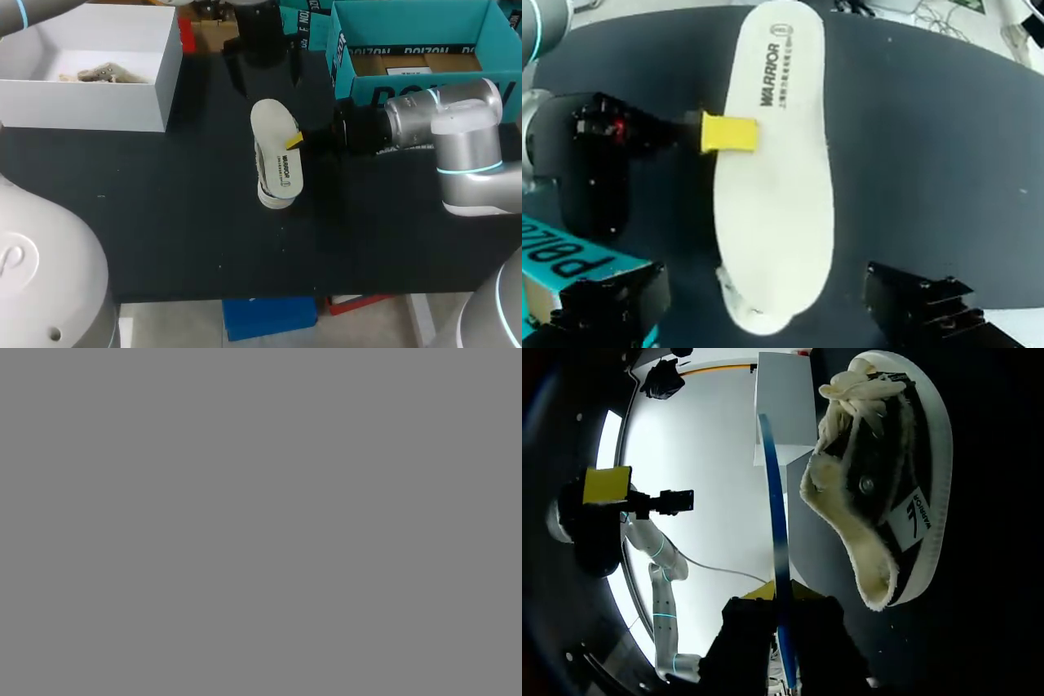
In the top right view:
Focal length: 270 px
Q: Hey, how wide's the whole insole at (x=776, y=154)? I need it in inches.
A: 3.1 in
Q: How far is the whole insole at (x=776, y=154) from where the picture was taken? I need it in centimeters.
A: 18.5 cm
